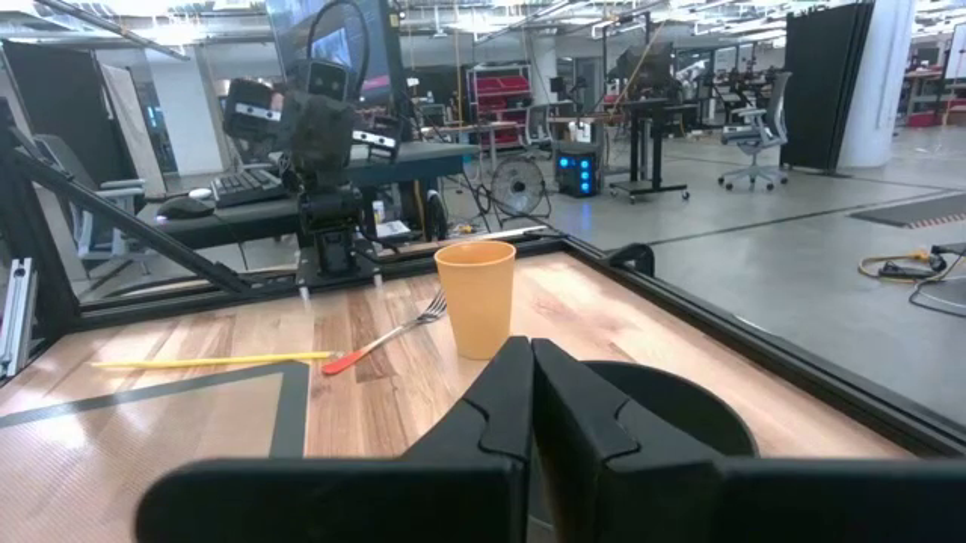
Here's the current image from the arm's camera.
the cup distance (gripper tips): 36.6cm
